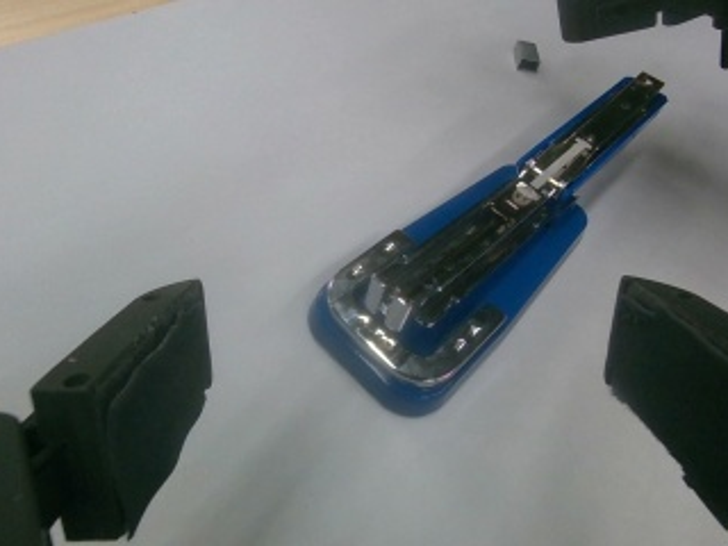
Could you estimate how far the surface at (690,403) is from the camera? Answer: I'd say 3.0 inches.
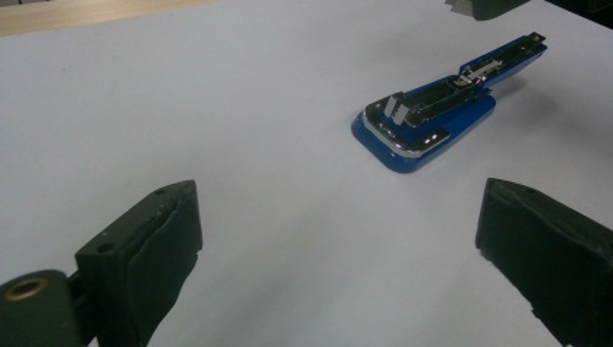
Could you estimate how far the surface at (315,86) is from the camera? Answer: I'd say 10.2 inches.
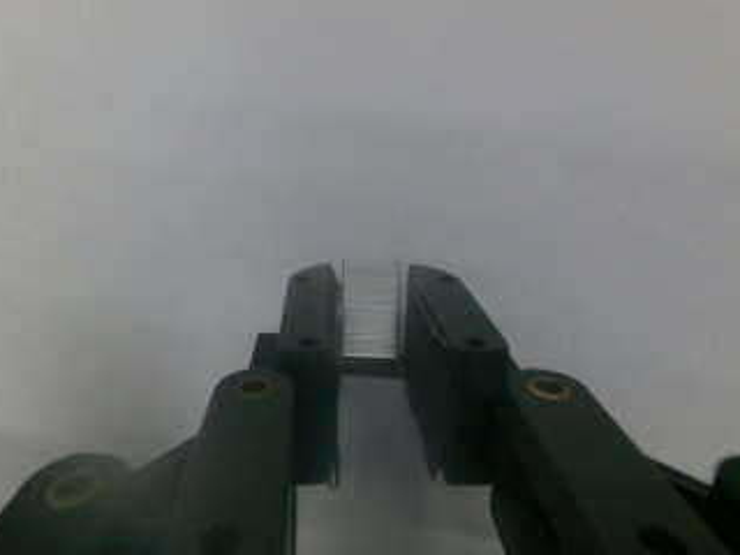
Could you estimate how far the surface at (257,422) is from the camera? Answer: I'd say 2.3 inches.
